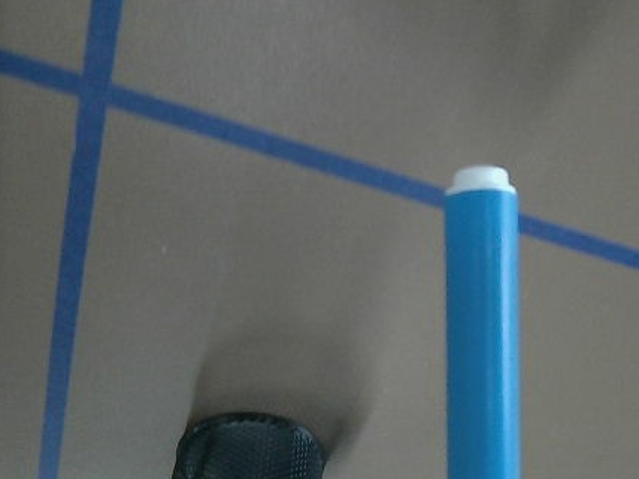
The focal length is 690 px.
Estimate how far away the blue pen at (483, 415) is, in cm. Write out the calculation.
Real size ~ 1.4 cm
Edges: (447, 416), (519, 415)
Size in pixels = sqrt((519 - 447)**2 + (416 - 415)**2) = 72 px
Distance = focal length * real size / size in pixels = 690 * 1.4 / 72 = 13.4 cm
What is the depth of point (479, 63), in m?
0.264
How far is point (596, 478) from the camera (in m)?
0.441
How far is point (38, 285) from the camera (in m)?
0.316
